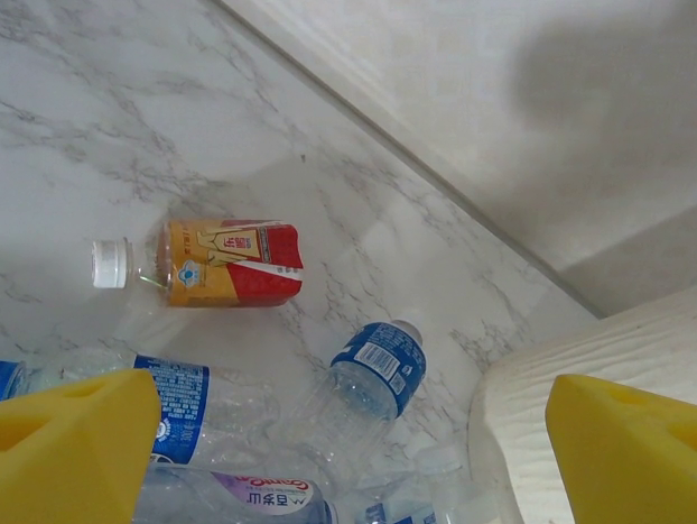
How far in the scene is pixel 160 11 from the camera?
1.338 ft

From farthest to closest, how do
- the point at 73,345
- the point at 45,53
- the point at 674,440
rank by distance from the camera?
the point at 45,53 > the point at 73,345 > the point at 674,440

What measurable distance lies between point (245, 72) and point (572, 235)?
44.1 cm

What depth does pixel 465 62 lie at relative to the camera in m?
0.44

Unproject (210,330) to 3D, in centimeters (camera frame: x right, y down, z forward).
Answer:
(-10.0, 4.9, 31.8)

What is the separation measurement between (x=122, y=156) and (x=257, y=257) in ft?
0.46

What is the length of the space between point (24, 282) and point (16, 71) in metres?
0.16

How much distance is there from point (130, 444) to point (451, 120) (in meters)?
0.48

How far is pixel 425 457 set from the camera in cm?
37.5

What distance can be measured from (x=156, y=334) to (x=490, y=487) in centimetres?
30.1

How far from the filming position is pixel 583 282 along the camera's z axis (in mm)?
625

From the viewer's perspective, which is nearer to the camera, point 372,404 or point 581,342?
point 372,404

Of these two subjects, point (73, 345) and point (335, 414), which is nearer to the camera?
point (73, 345)

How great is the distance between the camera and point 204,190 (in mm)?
360

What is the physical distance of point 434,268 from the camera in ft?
1.55

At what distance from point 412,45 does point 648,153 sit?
26.8 cm

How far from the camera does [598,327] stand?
365mm

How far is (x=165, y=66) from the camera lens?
1.268 ft

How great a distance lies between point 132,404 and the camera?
0.09 metres

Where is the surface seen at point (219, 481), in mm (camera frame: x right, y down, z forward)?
(-72, 123, 244)

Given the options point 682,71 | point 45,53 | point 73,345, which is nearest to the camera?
point 73,345

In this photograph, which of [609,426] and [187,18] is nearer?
[609,426]

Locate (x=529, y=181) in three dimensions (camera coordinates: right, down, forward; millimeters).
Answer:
(217, -97, 524)
